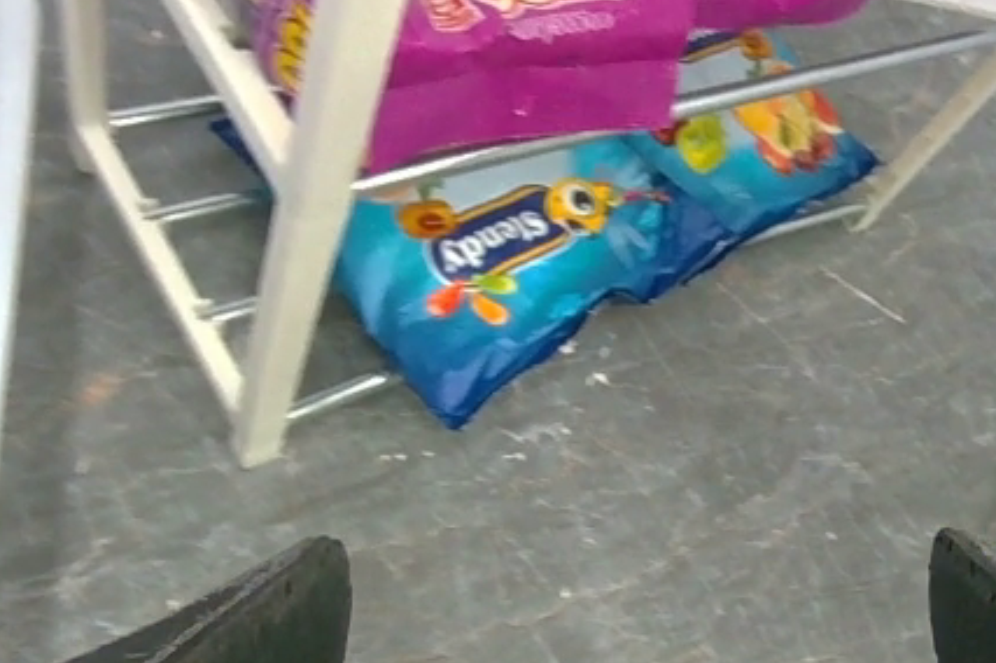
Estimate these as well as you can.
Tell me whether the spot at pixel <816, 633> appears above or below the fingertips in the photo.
In the photo, the spot at pixel <816, 633> is below the fingertips.

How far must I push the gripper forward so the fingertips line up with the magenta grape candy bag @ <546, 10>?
22.1 cm or so.

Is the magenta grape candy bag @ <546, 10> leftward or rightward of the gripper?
Hmm, left.

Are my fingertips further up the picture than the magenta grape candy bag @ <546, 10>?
No.

